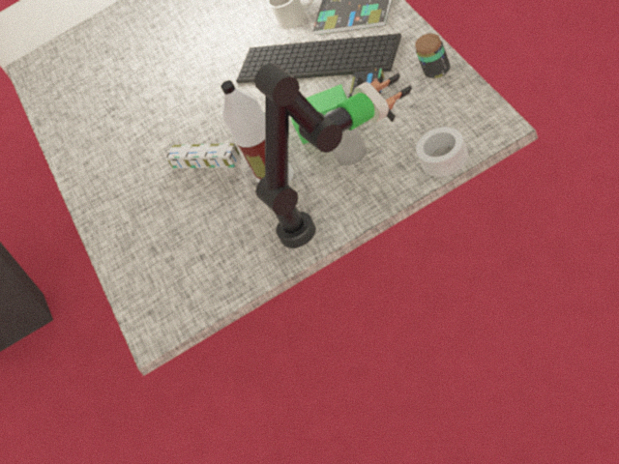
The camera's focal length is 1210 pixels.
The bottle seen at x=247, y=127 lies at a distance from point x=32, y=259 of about 154 centimetres.
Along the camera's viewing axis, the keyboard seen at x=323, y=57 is 310 centimetres out.
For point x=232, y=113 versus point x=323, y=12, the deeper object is point x=323, y=12.
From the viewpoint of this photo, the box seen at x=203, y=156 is 297 centimetres away.
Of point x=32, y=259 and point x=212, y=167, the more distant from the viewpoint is point x=32, y=259.
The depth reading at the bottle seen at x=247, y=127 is 271 centimetres.
